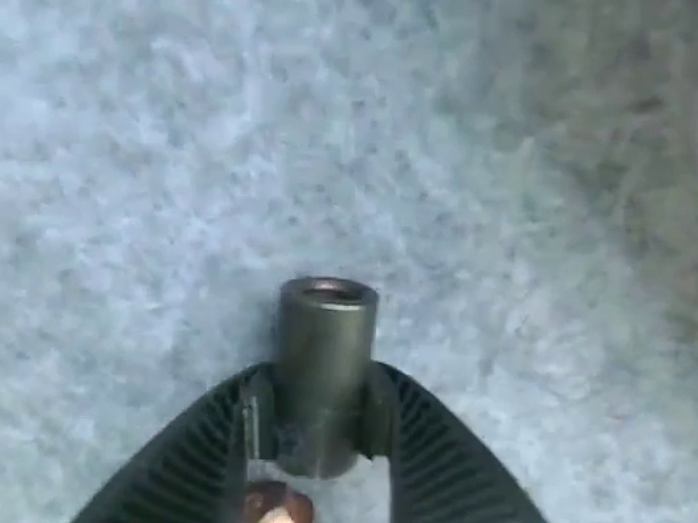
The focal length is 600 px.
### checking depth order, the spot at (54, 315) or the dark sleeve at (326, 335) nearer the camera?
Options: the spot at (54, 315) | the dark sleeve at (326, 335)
the dark sleeve at (326, 335)

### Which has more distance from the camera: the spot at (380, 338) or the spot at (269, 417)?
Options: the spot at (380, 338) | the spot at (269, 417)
the spot at (380, 338)

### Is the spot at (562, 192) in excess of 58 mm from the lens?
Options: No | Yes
Yes

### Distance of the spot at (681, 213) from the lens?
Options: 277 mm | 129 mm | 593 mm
129 mm

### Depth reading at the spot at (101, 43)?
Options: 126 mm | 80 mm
126 mm

